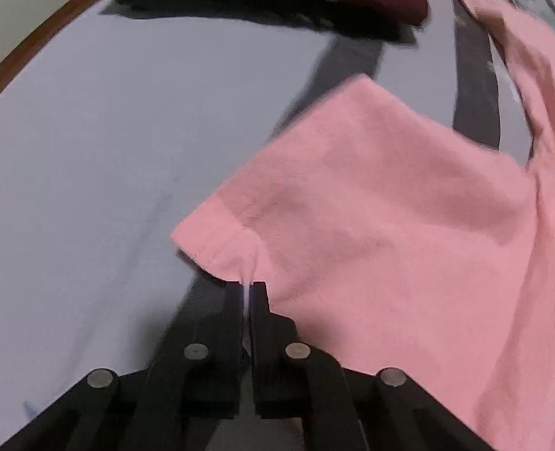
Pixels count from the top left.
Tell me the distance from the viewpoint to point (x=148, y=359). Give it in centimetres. Around 11.8 centimetres.
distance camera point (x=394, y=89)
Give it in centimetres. Roughly 17.6 centimetres from the viewpoint.
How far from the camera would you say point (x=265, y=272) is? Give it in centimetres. Estimated at 12.6 centimetres.
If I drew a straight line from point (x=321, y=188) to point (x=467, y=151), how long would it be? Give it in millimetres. It comes to 96 millimetres.
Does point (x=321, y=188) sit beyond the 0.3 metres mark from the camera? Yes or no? no
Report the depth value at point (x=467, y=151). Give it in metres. 0.152 metres from the camera.
